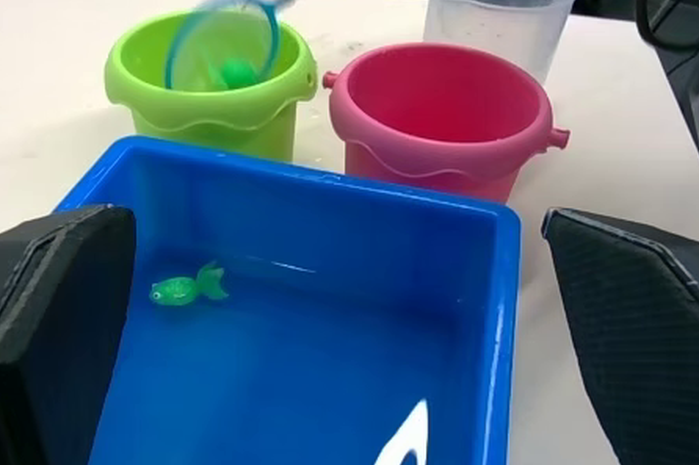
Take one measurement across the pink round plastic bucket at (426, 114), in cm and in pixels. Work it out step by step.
Actual size ≈ 11.1 cm
Opposite edges: (331, 97), (565, 139)
Size in pixels = √((565 - 331)² + (139 - 97)²) = 238 px
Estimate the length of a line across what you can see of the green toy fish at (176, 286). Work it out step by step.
Actual size ≈ 3.3 cm
Opposite edges: (151, 290), (220, 280)
Size in pixels = √((220 - 151)² + (290 - 280)²) = 70 px
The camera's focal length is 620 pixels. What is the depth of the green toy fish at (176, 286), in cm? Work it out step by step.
Distance from the camera = focal length · actual size / size in pixels = 620 · 3.3 / 70 = 29.2 cm
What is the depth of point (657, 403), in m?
0.070
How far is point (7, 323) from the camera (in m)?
0.060
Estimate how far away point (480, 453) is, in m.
0.182
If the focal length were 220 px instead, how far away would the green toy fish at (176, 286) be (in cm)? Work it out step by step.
Distance from the camera = focal length · actual size / size in pixels = 220 · 3.3 / 70 = 10.4 cm
